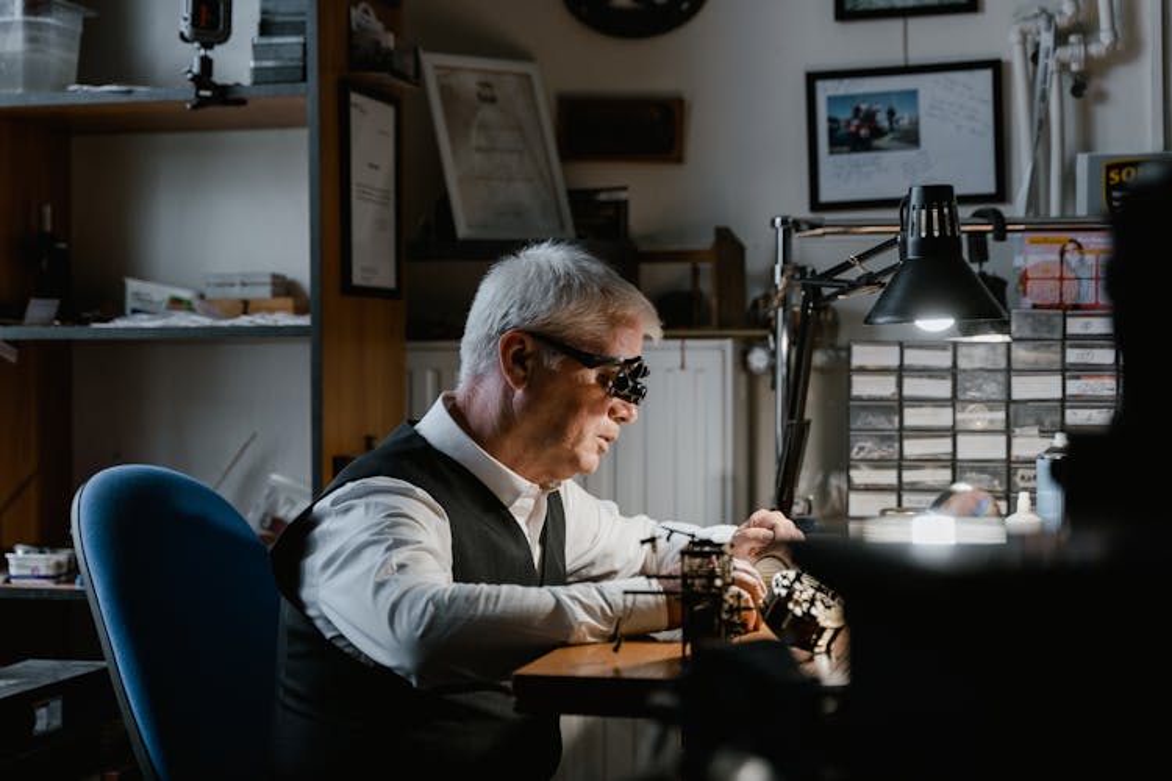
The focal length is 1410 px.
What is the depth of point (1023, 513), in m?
2.49
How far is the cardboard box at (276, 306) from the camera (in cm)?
352.0
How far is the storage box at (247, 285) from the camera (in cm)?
356.4
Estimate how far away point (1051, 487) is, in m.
2.29
